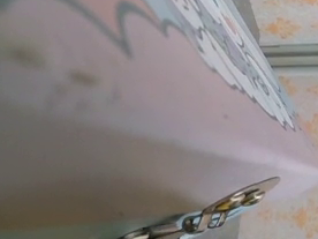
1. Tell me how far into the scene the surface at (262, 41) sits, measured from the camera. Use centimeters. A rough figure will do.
78 cm
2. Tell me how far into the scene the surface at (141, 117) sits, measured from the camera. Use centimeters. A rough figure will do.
6 cm
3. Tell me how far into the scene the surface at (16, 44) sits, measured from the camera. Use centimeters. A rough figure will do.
4 cm
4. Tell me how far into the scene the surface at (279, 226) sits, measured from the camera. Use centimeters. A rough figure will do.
69 cm
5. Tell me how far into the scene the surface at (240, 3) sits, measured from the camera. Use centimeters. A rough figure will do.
62 cm
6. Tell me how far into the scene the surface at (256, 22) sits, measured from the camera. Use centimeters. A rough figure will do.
73 cm
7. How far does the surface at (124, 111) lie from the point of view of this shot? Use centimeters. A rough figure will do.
5 cm
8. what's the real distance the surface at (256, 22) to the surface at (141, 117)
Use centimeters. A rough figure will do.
71 cm
